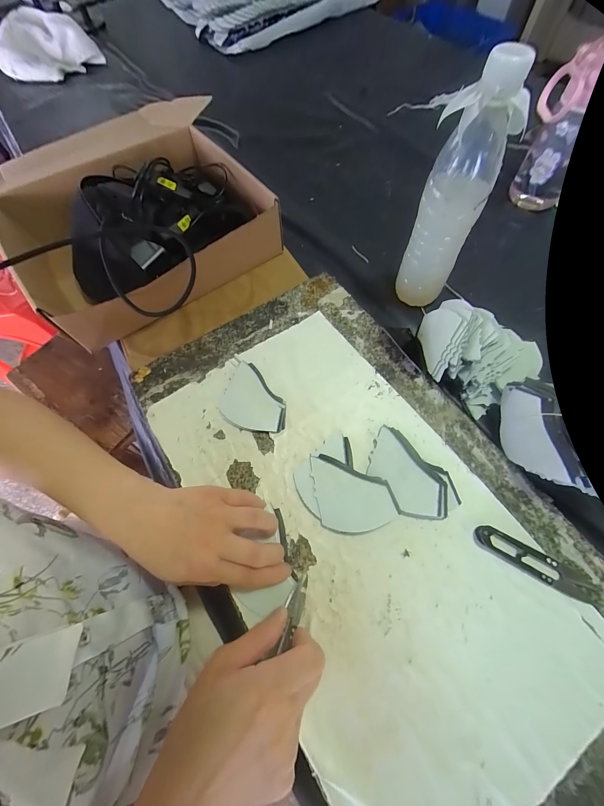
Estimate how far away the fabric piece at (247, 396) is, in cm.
34.1
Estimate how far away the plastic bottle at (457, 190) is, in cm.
33.1
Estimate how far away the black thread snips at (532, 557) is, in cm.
26.4
